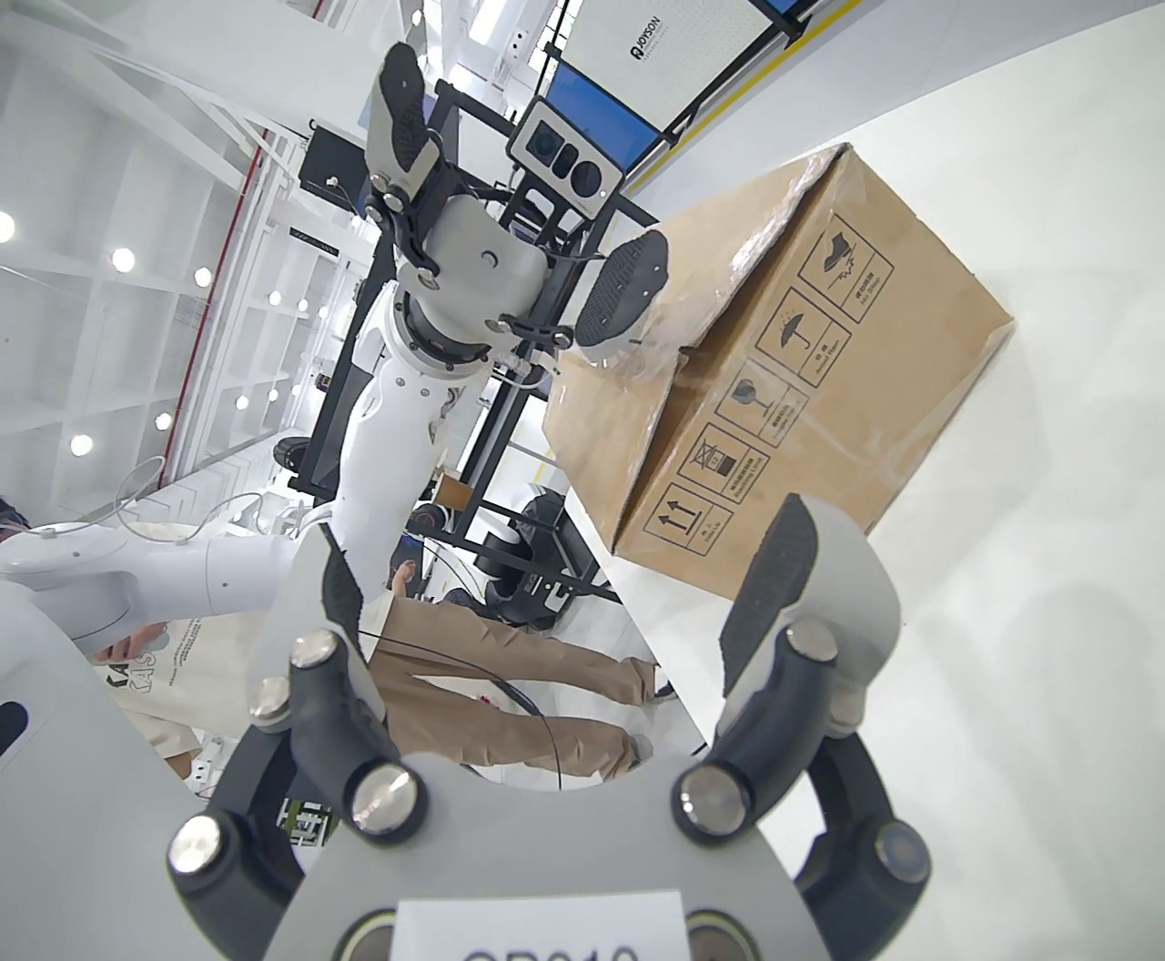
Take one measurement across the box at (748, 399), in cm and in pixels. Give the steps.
Physical span ≈ 24.2 cm
Edges: (634, 560), (895, 195)
Span in pixels = sqrt((895 - 634)^2 + (560 - 195)^2) = 449 px
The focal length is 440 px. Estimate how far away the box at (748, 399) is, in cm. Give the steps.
Depth = focal length * physical span / span in pixels = 440 * 24.2 / 449 = 23.7 cm
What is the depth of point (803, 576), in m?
0.080
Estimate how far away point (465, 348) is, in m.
0.289
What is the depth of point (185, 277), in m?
4.205
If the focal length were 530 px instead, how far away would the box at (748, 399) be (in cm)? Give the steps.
Depth = focal length * physical span / span in pixels = 530 * 24.2 / 449 = 28.6 cm
